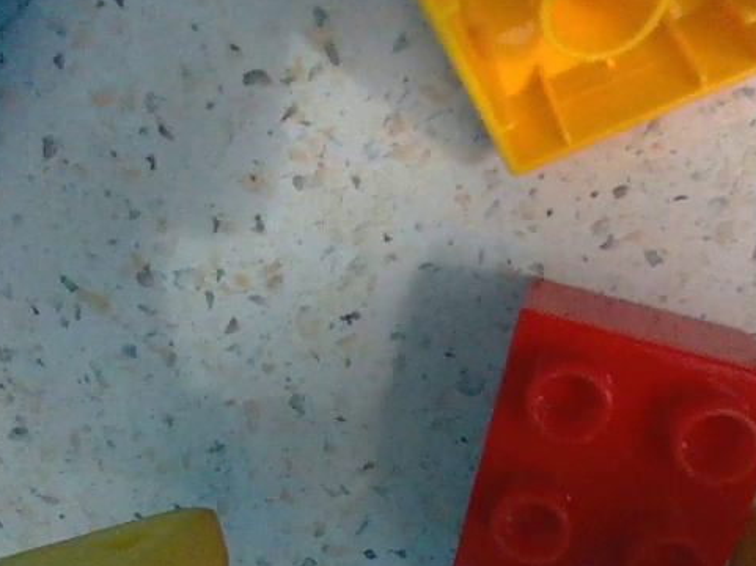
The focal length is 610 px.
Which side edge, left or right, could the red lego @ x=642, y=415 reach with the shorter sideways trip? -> Right
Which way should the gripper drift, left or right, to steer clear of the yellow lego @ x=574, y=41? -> Left
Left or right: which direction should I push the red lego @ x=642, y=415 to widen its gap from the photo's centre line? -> Right
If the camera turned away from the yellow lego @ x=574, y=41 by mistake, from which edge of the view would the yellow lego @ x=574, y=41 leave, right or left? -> Right
